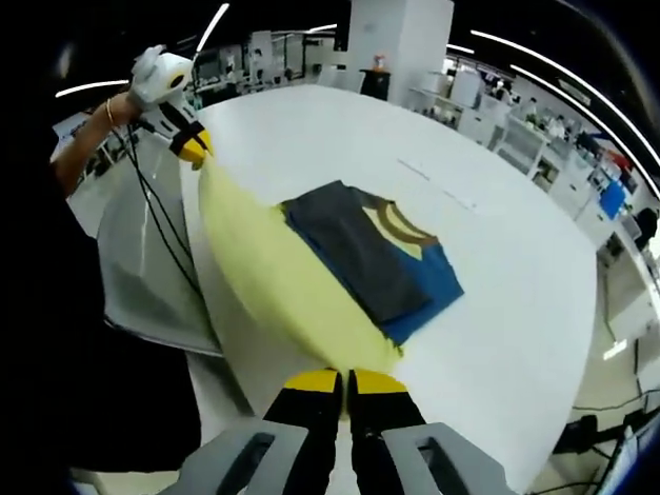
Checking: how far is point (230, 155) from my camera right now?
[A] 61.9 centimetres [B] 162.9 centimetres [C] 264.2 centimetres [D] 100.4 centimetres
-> A
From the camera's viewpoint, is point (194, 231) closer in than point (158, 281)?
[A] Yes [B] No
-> B
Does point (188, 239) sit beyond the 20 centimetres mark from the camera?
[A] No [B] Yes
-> B
